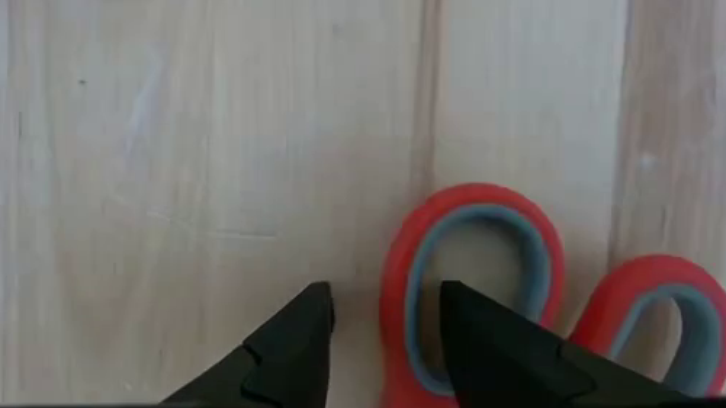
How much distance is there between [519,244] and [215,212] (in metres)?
0.074

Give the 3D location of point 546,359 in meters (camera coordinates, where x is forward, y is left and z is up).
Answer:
(0.068, -0.026, -0.022)

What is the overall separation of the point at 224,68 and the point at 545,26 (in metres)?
0.077

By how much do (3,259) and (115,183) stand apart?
0.112 feet

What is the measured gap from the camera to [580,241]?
118 mm

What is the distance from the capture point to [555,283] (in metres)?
0.113

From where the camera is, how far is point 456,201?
109 millimetres

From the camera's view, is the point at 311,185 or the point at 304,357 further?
the point at 311,185

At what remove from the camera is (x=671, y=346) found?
122 millimetres

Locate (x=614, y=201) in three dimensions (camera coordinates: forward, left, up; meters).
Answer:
(0.118, -0.061, 0.001)

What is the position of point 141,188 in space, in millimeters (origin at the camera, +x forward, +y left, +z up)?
(111, 54, 4)

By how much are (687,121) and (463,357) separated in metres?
0.082

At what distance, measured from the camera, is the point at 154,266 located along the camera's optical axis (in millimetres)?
112

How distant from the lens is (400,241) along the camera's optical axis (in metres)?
0.110

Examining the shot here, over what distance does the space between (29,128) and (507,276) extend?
0.121 metres

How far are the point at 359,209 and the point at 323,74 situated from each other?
0.033 metres

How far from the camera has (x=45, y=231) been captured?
4.33 inches

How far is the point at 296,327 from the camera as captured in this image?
7.9 centimetres

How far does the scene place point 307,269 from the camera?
0.115 metres

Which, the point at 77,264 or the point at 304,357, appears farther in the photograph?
the point at 77,264

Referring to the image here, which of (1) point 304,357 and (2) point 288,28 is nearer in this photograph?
(1) point 304,357
